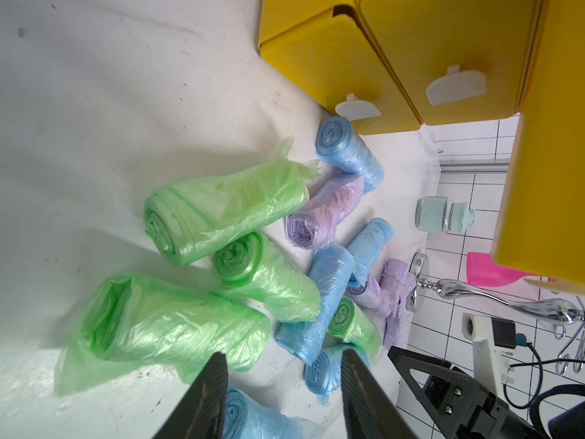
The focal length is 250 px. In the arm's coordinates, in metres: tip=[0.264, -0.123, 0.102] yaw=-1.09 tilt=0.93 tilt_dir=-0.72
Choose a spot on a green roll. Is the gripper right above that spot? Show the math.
Green roll: at (162, 327)
Going straight down, the gripper lands at: (193, 309)
Gap right in the image ≈ -0.017 m
Gap up in the image ≈ -0.001 m
Image right, in the arm's axes = (cos(yaw), sin(yaw)) = (cos(-1.09), sin(-1.09)) = (0.462, -0.887)
Image up, in the arm's axes = (-sin(yaw), cos(yaw)) = (0.887, 0.462)
Move = gap right × image right + gap up × image up = -0.017 × (0.462, -0.887) + (-0.001) × (0.887, 0.462) = (-0.009, 0.015) m
Goal = tip + move = (0.264, -0.123) + (-0.009, 0.015) = (0.255, -0.108) m
Distance to move = √((-0.009)² + 0.015²) = 0.017 m
Lined up (within 0.02 m)? 0.017 < 0.02, so yes
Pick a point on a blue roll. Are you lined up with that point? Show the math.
Blue roll: at (250, 417)
Going straight down, the gripper lands at: (193, 309)
Gap right in the image ≈ 0.036 m
Gap up in the image ≈ -0.092 m
Image right, in the arm's axes = (cos(yaw), sin(yaw)) = (cos(-1.09), sin(-1.09)) = (0.462, -0.887)
Image up, in the arm's axes = (-sin(yaw), cos(yaw)) = (0.887, 0.462)
Move = gap right × image right + gap up × image up = 0.036 × (0.462, -0.887) + (-0.092) × (0.887, 0.462) = (-0.065, -0.074) m
Goal = tip + move = (0.264, -0.123) + (-0.065, -0.074) = (0.199, -0.197) m
Distance to move = √((-0.065)² + (-0.074)²) = 0.098 m
Lined up (within 0.02 m)? 0.098 ≥ 0.02, so no
